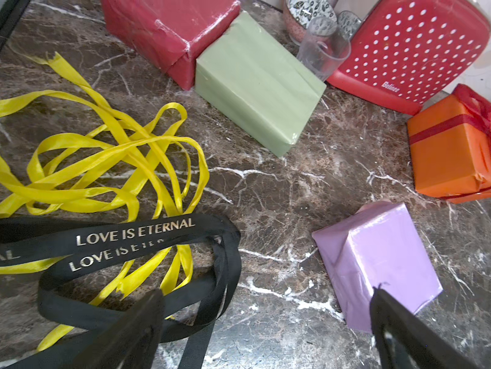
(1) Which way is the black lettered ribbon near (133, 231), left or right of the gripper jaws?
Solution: left
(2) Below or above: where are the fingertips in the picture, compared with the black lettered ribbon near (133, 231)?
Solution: below
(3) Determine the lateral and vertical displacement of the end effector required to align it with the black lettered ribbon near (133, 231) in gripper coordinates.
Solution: left 15.5cm / down 6.6cm
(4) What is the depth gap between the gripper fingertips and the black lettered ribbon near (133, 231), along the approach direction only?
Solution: 12.9cm
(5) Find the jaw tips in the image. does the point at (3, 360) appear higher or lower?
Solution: lower
